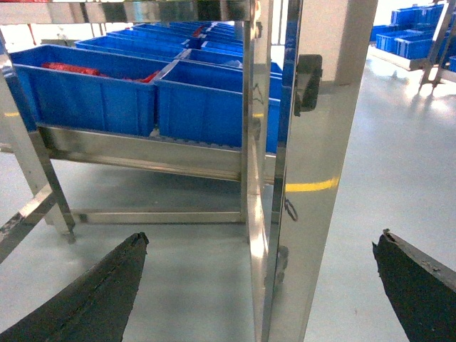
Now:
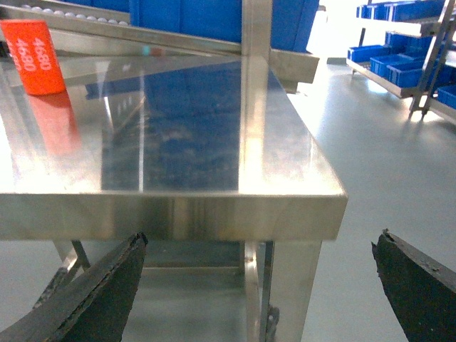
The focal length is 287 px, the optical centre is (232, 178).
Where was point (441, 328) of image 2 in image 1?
on the gripper
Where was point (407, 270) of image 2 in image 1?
on the gripper
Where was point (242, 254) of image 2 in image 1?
[244, 195]
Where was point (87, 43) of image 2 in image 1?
out of view
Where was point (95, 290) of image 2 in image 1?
on the gripper
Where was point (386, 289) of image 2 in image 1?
on the gripper
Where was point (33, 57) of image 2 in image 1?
out of view
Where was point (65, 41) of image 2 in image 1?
out of view
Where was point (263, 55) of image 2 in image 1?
out of view
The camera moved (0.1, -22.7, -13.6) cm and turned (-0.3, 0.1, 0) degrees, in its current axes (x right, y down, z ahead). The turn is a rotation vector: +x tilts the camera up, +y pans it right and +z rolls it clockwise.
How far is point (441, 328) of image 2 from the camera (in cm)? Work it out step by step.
Match in image 1: it moves with the camera, so can't triangulate
Depth by eye ≈ 7.2 cm
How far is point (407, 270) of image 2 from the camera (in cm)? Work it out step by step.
Match in image 1: it moves with the camera, so can't triangulate
Depth by eye ≈ 8.2 cm
